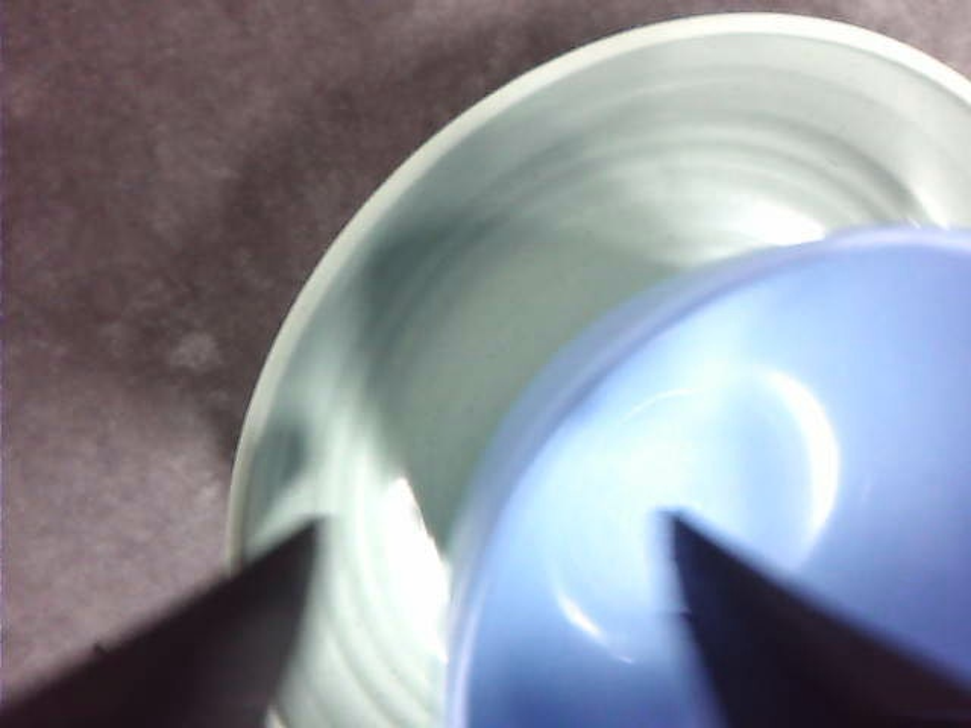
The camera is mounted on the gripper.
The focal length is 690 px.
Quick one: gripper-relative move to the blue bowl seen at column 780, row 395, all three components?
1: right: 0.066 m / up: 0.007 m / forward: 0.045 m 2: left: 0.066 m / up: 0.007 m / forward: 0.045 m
1
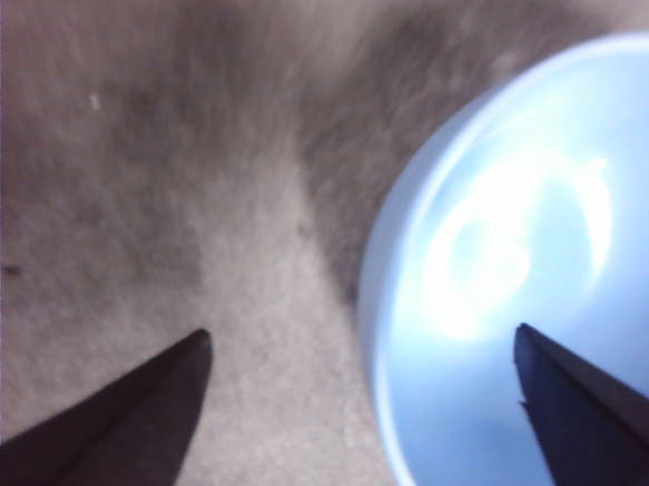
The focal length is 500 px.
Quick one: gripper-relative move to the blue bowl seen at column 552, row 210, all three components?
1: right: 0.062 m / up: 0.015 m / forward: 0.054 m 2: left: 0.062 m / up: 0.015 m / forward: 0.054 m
1
